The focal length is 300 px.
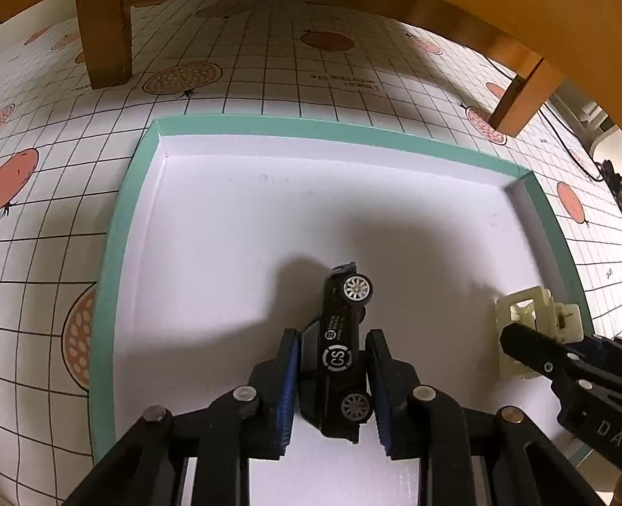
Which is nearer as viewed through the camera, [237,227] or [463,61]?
[237,227]

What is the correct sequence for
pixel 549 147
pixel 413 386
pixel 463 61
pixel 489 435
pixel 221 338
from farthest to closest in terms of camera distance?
pixel 463 61 > pixel 549 147 > pixel 221 338 > pixel 413 386 > pixel 489 435

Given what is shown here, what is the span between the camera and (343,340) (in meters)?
0.105

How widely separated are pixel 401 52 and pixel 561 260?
1.061 ft

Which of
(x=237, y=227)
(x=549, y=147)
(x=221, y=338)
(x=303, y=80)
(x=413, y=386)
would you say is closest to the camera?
(x=413, y=386)

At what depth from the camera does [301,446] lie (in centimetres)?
11.1

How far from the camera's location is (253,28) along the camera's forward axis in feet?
0.923

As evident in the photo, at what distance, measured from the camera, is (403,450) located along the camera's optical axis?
62 mm

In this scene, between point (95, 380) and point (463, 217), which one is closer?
point (95, 380)

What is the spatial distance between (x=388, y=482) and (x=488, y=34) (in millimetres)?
328

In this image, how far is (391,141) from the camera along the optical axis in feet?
0.582

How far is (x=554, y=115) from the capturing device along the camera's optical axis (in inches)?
16.00

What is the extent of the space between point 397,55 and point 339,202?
280 millimetres

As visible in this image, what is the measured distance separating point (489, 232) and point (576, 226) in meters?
0.176

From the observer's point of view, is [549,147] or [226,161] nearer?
[226,161]

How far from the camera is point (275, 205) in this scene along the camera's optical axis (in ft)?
0.539

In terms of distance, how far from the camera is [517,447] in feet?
0.152

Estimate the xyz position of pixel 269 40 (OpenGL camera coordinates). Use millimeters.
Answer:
(-51, 237, -269)

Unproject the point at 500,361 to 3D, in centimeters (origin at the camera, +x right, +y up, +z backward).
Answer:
(11.3, -6.5, -14.3)

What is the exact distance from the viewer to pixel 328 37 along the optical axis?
0.298 metres

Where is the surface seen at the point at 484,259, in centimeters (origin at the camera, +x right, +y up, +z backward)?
(11.8, -0.4, -17.8)

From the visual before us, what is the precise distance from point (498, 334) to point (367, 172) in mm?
136

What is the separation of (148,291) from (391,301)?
0.408ft
